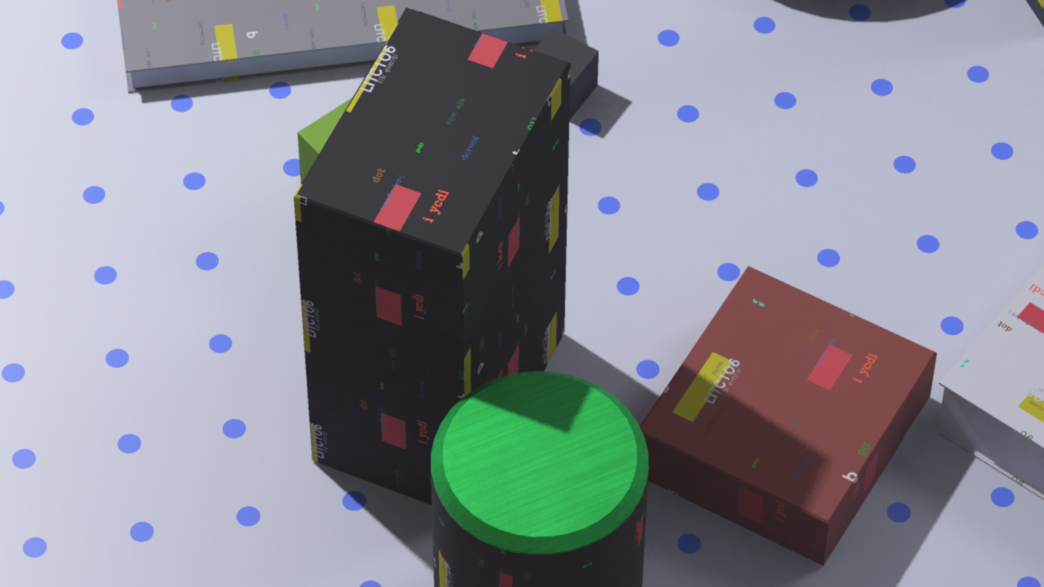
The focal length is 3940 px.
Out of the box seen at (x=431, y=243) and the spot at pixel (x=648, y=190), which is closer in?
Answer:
the box seen at (x=431, y=243)
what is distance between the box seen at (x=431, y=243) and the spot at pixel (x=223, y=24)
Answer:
28 cm
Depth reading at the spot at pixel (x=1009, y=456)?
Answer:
145 cm
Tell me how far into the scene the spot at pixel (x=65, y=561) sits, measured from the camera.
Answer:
144 cm
